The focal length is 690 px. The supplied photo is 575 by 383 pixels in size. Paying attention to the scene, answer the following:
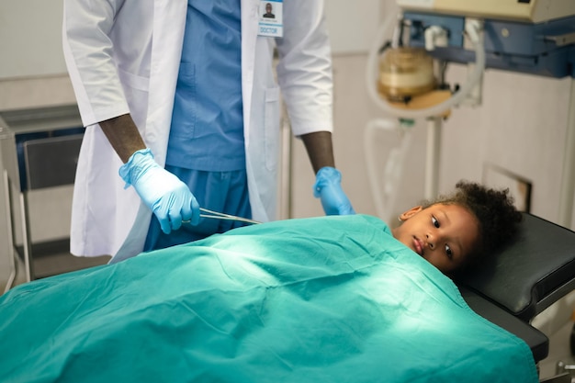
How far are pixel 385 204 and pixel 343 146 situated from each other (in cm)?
37

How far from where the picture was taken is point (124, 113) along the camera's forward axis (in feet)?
5.01

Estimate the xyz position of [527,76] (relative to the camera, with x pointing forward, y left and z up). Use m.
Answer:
(2.89, -1.01, 0.48)

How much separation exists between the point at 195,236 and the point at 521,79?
71.2 inches

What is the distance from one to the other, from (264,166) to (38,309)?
67cm

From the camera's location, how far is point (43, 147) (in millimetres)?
2211

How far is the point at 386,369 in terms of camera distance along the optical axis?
1.20 metres

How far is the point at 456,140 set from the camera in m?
3.47

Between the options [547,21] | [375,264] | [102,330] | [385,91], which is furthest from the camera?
[385,91]

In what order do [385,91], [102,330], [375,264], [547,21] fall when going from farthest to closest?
1. [385,91]
2. [547,21]
3. [375,264]
4. [102,330]

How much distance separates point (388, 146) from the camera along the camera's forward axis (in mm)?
3557

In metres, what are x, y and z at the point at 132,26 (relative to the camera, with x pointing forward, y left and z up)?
(1.59, 0.36, 0.38)

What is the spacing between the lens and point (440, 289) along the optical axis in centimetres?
149

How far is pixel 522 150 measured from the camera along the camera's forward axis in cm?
298

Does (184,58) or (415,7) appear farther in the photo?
(415,7)

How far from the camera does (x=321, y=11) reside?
179 centimetres

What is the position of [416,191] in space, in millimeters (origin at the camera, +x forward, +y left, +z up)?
(3660, -686, 0)

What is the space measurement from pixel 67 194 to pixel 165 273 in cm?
158

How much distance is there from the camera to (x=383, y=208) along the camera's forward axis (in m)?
3.03

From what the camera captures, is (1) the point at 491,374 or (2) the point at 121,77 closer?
(1) the point at 491,374

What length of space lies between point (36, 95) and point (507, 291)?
74.3 inches

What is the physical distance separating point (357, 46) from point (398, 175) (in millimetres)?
684

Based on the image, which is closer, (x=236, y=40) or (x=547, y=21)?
(x=236, y=40)
